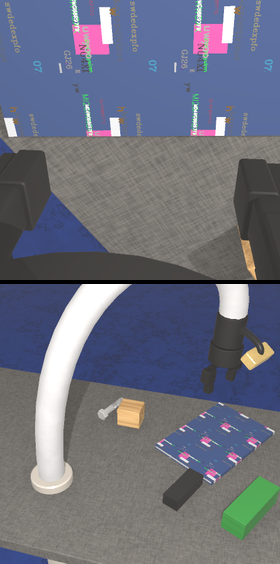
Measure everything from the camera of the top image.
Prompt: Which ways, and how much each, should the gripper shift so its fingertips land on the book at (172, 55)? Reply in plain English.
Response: 8 millimetres right, 2 millimetres up and 136 millimetres forward to reach the book at (172, 55).

